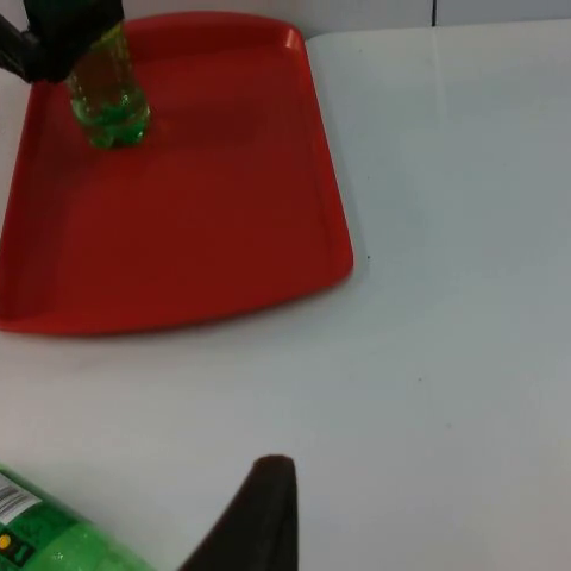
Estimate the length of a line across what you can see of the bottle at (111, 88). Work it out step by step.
Actual span: about 5.5 cm
Edges: (71, 101), (136, 81)
Apparent span = sqrt((136 - 71)^2 + (101 - 81)^2) = 68 px
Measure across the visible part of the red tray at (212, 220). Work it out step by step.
Actual span: about 25.5 cm
Edges: (9, 197), (326, 144)
Apparent span = sqrt((326 - 9)^2 + (197 - 144)^2) = 321 px
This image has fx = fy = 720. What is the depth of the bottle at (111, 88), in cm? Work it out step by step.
Depth = focal length * actual span / apparent span = 720 * 5.5 / 68 = 58.2 cm
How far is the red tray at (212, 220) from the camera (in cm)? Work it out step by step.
Depth = focal length * actual span / apparent span = 720 * 25.5 / 321 = 57.2 cm
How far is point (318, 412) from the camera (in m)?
0.447
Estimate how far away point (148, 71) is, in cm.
69.8
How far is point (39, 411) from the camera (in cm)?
46.2
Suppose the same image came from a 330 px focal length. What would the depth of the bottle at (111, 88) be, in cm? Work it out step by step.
Depth = focal length * actual span / apparent span = 330 * 5.5 / 68 = 26.7 cm
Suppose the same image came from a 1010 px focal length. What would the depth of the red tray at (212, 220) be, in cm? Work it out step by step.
Depth = focal length * actual span / apparent span = 1010 * 25.5 / 321 = 80.2 cm
